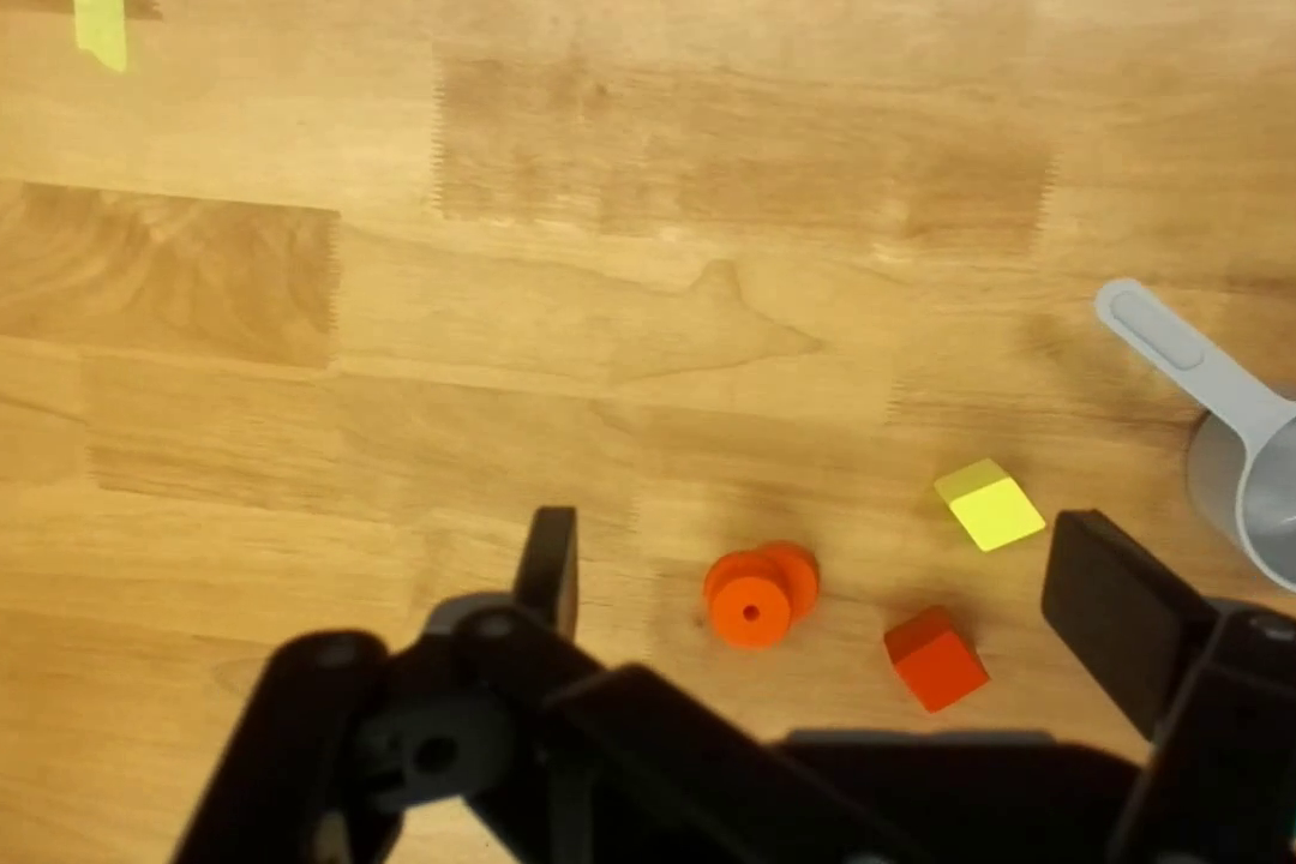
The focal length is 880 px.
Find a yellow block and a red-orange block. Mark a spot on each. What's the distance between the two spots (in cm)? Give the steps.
Yellow block: at (996, 514), depth ≈ 38.0 cm
Red-orange block: at (937, 667), depth ≈ 40.3 cm
Offset in the image plane ≈ 7.5 cm
Depth offset = 40.3 - 38.0 = 2.3 cm
Distance = sqrt(offset in the image plane^2 + depth offset^2) = sqrt(7.5^2 + 2.3^2) = 7.8 cm
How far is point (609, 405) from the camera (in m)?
0.420
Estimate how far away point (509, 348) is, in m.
0.418
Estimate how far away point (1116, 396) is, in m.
0.397
